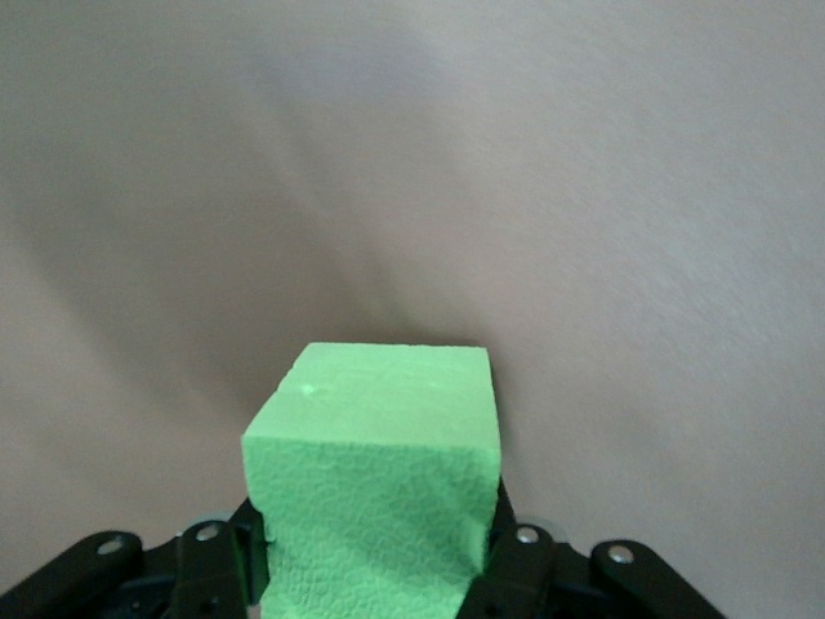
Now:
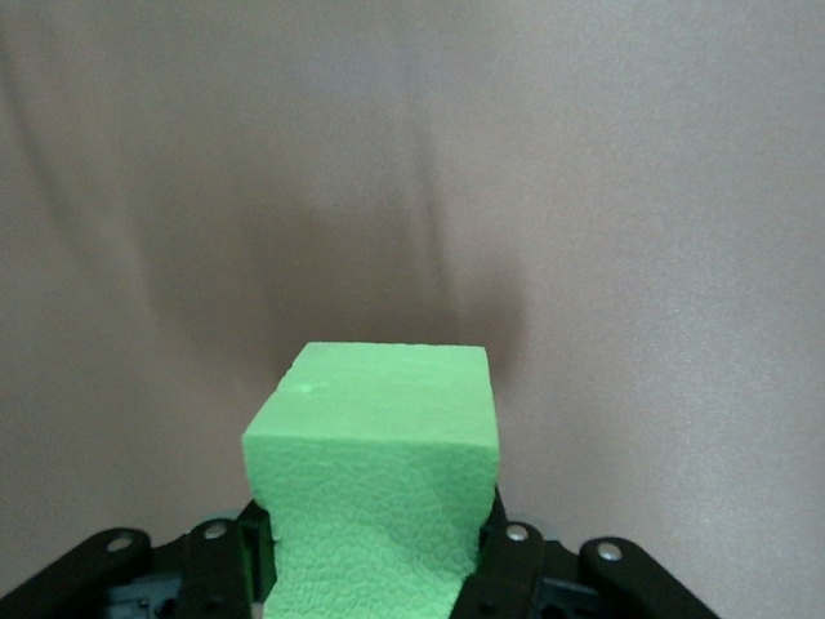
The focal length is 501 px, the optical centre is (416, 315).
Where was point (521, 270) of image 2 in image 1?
hidden
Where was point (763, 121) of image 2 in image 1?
[436, 281]
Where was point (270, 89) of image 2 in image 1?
[54, 401]
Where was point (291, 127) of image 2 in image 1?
[84, 423]
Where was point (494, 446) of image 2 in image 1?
moved
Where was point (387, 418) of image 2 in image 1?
moved
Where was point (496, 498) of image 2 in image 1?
on the gripper
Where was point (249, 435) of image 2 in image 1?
moved
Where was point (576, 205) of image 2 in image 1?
hidden
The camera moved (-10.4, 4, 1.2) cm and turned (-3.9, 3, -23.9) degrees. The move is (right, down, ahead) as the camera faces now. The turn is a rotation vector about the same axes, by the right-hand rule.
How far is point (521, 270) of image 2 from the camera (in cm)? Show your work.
Same point in image 1: hidden, so can't triangulate
Estimated depth ≈ 17.9 cm
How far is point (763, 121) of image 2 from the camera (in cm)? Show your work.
Same point in image 1: (436, 281)
Lens distortion: small
Corrected for the turn = (436, 281) rotated by (3.9, -3, 23.9) degrees = (430, 253)
Parallax in x = 430 - 763 = -333 px
Pixels from centre = 430 - 416 = 14 px
Depth = (focal length * move right - pixels from centre * move ahead) / parallax = (501 * (-10.4) - 14 * 1.2) / (-333) = (-5210.4 - 16.8) / (-333) = -5227.2 / (-333) = 15.7 cm
